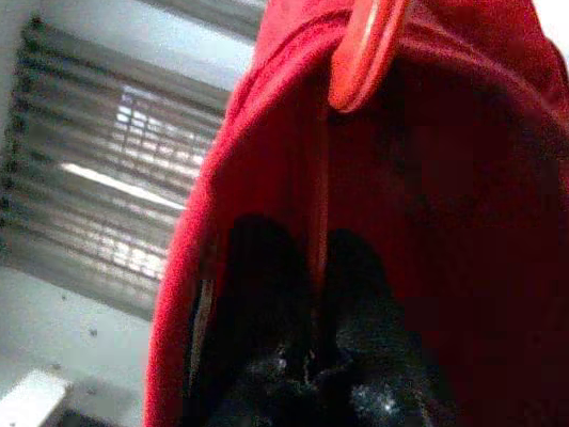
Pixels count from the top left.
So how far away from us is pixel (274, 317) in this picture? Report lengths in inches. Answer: 2.4 in
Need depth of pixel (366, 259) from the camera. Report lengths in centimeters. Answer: 7.4 cm
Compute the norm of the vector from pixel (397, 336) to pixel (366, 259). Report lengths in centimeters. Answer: 1.6 cm
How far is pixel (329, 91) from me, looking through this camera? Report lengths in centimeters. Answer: 6.5 cm
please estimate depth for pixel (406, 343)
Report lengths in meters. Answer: 0.061 m
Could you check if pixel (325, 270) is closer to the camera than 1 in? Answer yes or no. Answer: No
